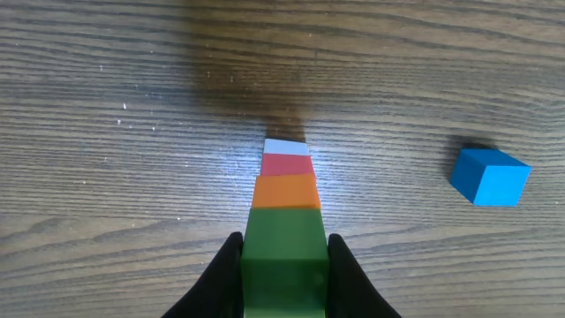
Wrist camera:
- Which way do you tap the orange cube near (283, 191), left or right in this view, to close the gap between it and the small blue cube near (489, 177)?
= right
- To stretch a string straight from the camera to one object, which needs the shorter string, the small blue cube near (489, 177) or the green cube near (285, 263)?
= the green cube
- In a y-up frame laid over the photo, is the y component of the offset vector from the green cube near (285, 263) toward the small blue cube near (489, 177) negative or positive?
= positive
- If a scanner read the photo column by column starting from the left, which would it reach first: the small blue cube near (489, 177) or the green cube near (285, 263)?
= the green cube
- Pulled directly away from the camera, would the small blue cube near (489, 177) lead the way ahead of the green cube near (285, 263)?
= yes
